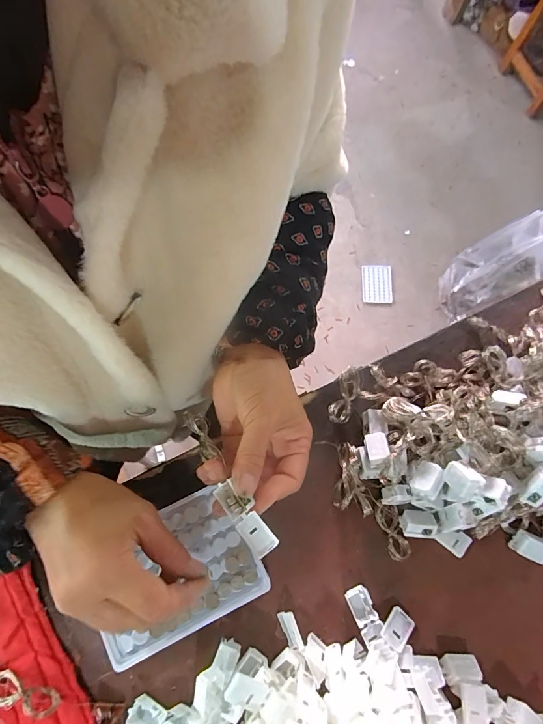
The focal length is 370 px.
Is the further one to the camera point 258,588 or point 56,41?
point 258,588

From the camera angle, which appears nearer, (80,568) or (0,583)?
(80,568)

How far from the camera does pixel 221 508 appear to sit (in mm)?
249

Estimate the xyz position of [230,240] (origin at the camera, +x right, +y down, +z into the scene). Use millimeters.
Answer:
(-24, -70, 225)

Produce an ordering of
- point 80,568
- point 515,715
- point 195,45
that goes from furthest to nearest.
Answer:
point 515,715, point 80,568, point 195,45

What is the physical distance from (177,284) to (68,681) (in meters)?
0.31

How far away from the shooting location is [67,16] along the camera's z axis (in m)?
0.14

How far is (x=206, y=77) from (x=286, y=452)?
22.6 cm

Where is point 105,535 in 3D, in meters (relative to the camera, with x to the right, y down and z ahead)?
(-0.100, 0.105, 0.210)

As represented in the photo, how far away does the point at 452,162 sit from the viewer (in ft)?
4.63

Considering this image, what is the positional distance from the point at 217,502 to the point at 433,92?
1.89 metres

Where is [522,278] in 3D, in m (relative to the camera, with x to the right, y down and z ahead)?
(0.738, -0.237, 1.124)

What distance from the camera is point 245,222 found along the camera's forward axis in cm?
22.0

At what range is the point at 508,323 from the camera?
375 millimetres

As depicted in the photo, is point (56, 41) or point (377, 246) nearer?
point (56, 41)

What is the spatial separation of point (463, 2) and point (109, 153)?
2.07m

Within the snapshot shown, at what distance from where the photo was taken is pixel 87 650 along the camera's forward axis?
26.4 cm

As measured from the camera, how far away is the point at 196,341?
0.858ft

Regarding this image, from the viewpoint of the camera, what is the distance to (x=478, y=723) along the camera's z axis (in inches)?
9.53

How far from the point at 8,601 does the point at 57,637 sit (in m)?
0.05

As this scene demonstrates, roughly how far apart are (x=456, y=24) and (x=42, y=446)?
2.12 m

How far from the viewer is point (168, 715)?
9.76 inches

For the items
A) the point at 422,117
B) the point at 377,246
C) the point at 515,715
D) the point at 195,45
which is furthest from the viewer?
the point at 422,117
